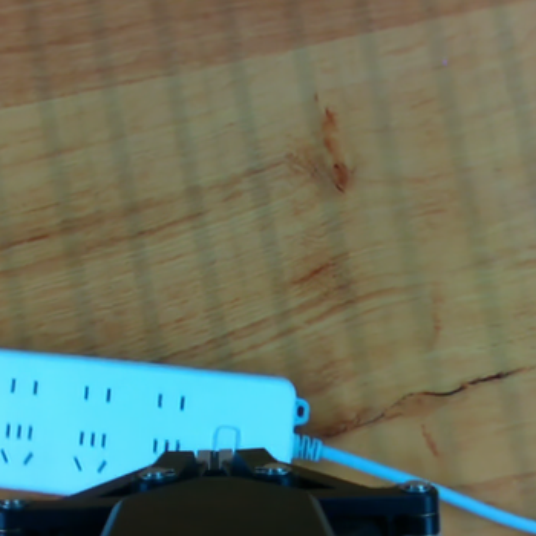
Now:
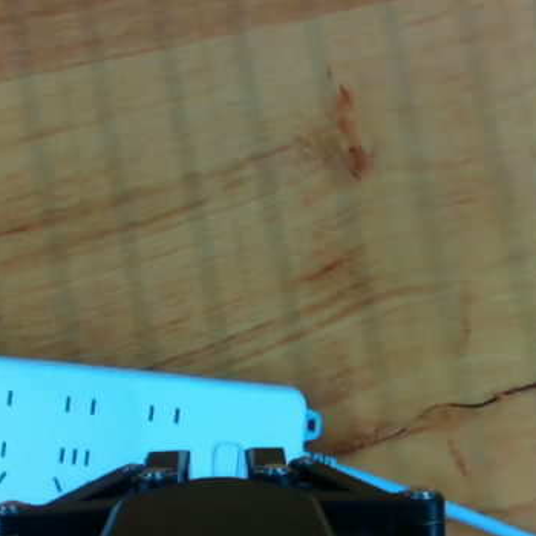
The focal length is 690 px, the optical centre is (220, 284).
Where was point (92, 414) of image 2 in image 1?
[108, 401]
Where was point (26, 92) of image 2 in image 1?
[45, 114]
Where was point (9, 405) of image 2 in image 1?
[35, 394]
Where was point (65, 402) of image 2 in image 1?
[83, 391]
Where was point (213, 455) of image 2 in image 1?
[214, 439]
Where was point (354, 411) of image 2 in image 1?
[338, 398]
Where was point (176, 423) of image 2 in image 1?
[182, 409]
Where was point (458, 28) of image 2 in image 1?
[431, 58]
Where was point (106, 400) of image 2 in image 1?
[120, 389]
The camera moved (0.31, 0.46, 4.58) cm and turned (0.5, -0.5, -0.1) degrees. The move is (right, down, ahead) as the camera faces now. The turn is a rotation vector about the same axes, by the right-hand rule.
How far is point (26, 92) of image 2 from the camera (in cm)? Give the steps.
In image 1: (45, 114)
Lens distortion: small
Corrected for the turn = (45, 114) rotated by (-0.5, 0.5, 0.1) degrees = (52, 120)
Disparity in y = 120 − 92 = 28 px
Pixels from centre = 120 − 284 = -164 px
Depth = (focal length × move down − pixels from centre × move ahead) / disparity = (690 × 0.46 − (-164) × 4.58) / 28 = (317.4 − (-751.12)) / 28 = 1068.52 / 28 = 38.2 cm
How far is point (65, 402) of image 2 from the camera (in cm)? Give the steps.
In image 1: (83, 391)
Lens distortion: small
Corrected for the turn = (83, 391) rotated by (-0.5, 0.5, 0.1) degrees = (89, 397)
Disparity in x = 89 − 65 = 24 px
Pixels from centre = 89 − 220 = -131 px
Depth = (focal length × move right − pixels from centre × move ahead) / disparity = (690 × 0.31 − (-131) × 4.58) / 24 = (213.9 − (-599.98)) / 24 = 813.88 / 24 = 33.9 cm
